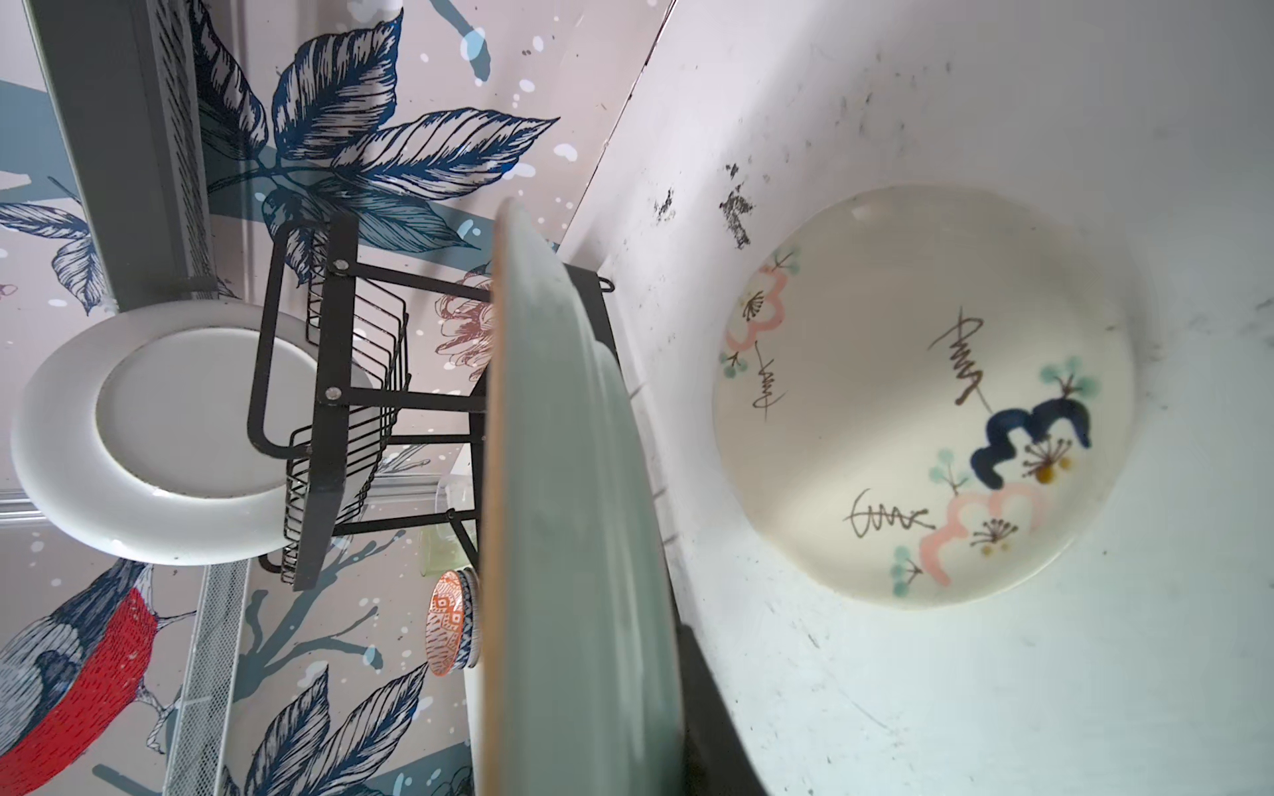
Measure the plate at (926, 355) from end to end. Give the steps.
Actual size ≈ 19.2 cm
Opposite edges: (924, 186), (924, 605)
Size in pixels = 605 - 186 = 419 px
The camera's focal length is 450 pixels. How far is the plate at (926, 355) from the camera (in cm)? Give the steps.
Distance = focal length × actual size / size in pixels = 450 × 19.2 / 419 = 20.6 cm
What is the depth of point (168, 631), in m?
0.680
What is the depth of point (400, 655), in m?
0.812
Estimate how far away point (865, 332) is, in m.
0.246
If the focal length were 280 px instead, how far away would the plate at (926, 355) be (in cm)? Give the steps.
Distance = focal length × actual size / size in pixels = 280 × 19.2 / 419 = 12.8 cm
